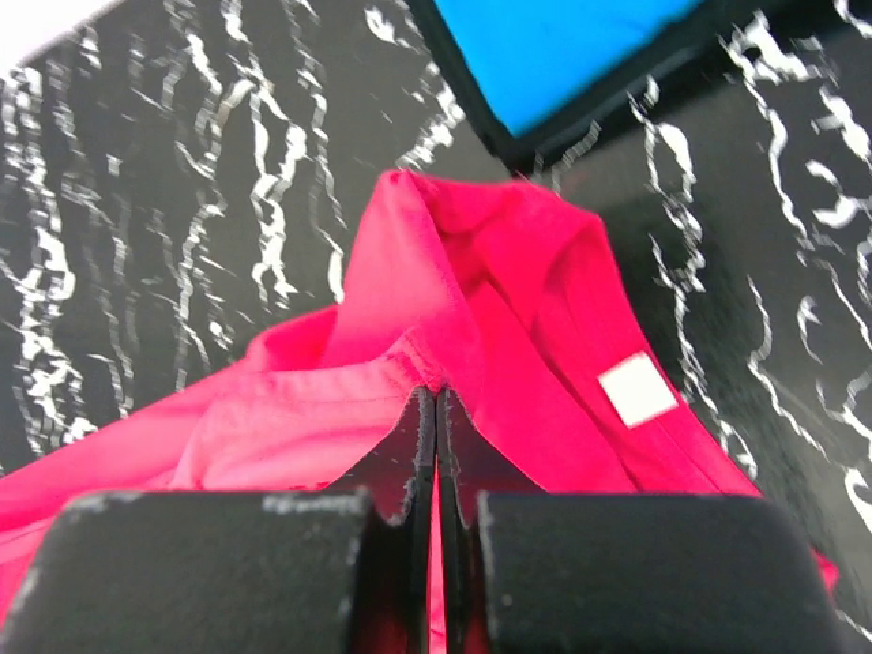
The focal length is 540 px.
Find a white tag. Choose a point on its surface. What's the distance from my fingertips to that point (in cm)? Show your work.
Where the fingertips would meet: at (435, 402), depth ≈ 14.9 cm
White tag: at (638, 388), depth ≈ 24.3 cm
Ahead = object depth - fingertip depth = 24.3 - 14.9 = 9.4 cm
Right of the fingertips ≈ 9.2 cm
Down from the fingertips ≈ 0.6 cm
Total distance = √(ahead² + right² + down²) = √(9.4² + 9.2² + 0.6²) = 13.2 cm
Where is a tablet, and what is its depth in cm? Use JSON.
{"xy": [507, 143], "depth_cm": 27.7}
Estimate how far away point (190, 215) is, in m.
0.364
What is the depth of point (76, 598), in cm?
3.0
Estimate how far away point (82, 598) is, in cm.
3.0
